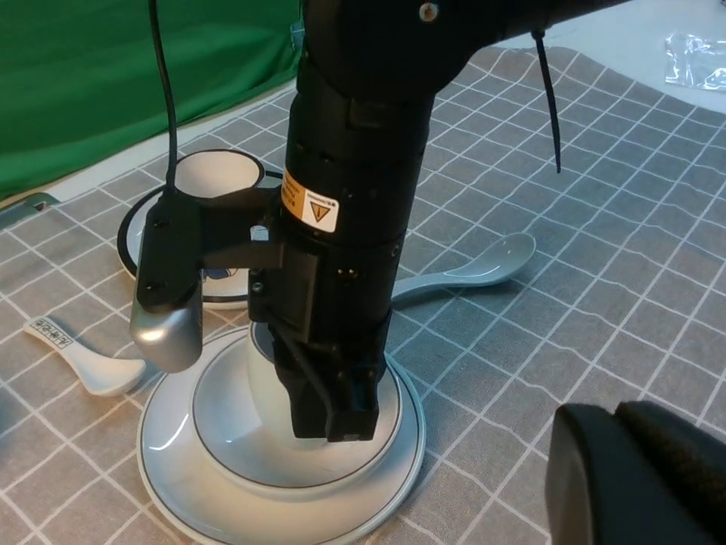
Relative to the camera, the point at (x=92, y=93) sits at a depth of 67.1 cm.
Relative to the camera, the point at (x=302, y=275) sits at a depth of 29.8 cm.
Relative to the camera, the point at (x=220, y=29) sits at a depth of 77.3 cm.
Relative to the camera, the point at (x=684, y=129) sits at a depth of 80.0 cm.
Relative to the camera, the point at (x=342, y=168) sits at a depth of 26.7 cm.
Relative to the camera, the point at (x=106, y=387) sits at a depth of 46.2 cm.
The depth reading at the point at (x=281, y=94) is 83.2 cm.
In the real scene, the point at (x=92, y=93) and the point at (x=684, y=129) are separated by 64.6 cm, point to point.
